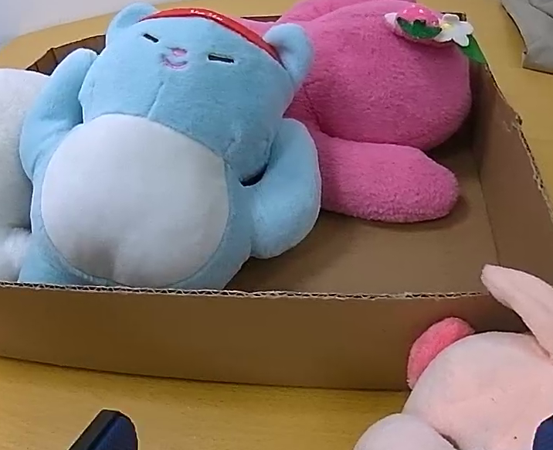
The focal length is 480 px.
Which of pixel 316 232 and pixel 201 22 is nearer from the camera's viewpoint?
pixel 201 22

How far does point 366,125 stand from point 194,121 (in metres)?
0.14

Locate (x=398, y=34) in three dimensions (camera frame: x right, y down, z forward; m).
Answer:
(0.078, -0.128, 0.295)

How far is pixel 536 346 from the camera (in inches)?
5.60

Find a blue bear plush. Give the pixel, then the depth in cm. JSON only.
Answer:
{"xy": [168, 157], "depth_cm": 22.2}

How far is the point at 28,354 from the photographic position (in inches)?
9.91

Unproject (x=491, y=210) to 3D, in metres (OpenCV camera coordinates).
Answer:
(0.146, -0.012, 0.307)

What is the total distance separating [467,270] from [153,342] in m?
0.19

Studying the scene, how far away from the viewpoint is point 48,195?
0.739 feet

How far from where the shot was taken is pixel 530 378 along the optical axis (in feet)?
0.43

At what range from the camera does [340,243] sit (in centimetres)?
30.7

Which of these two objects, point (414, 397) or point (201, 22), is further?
point (201, 22)

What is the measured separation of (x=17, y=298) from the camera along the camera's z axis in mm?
206

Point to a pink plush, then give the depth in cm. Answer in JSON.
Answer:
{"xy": [385, 95], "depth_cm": 31.8}

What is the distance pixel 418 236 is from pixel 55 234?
22.0cm

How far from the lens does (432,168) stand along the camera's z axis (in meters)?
0.31

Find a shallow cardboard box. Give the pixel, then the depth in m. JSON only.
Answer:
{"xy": [145, 327], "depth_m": 0.205}

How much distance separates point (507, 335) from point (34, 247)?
0.24 m

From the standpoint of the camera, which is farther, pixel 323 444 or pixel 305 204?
pixel 305 204

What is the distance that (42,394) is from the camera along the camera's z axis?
0.25 meters
